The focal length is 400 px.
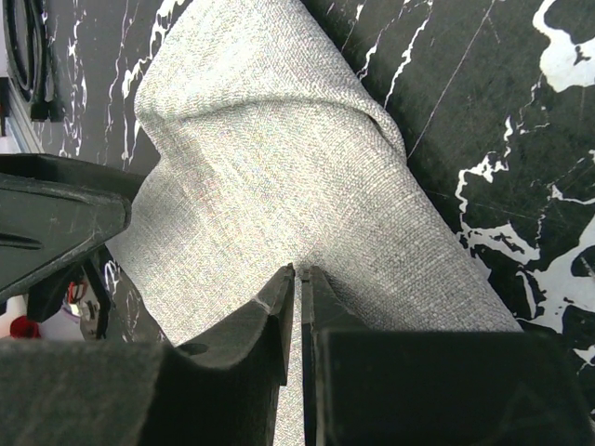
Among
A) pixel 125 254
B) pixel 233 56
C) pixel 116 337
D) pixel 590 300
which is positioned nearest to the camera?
pixel 590 300

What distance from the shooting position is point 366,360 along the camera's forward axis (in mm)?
33

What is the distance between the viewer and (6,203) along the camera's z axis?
0.15 metres

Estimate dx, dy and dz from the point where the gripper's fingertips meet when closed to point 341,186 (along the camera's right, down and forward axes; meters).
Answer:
(0.015, -0.031, -0.017)

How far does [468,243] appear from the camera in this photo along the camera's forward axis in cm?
11.1

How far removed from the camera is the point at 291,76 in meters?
0.13

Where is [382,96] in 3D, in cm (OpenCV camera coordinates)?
(2.6, -3.9, 12.4)

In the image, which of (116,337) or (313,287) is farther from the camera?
(116,337)

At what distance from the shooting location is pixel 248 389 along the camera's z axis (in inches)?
2.77

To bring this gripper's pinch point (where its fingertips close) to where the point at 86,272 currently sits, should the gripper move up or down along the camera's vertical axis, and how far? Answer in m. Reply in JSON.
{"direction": "down", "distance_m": 0.029}

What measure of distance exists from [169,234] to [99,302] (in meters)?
0.22

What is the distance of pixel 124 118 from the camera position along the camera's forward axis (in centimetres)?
27.7

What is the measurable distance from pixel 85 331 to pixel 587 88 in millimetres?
480

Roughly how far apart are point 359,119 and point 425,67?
2.4cm

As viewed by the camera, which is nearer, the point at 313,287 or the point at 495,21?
the point at 495,21

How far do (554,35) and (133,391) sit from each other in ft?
0.35

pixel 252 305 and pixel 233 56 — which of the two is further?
pixel 233 56

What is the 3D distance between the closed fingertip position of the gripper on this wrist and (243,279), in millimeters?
39

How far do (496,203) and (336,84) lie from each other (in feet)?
0.19

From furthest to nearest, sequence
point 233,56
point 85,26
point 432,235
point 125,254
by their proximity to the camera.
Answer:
point 85,26
point 125,254
point 233,56
point 432,235

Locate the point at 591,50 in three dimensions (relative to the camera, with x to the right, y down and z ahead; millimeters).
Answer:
(63, -37, 83)

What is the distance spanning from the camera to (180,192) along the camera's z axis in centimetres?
19.6

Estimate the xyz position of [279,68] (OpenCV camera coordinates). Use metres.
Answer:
(-0.006, -0.051, 0.134)

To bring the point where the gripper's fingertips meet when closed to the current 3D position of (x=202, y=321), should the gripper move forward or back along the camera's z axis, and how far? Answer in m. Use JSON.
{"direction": "forward", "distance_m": 0.049}

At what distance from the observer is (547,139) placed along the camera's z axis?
0.09 metres

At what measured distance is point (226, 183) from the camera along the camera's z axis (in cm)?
17.3

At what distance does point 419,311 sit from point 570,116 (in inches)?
2.55
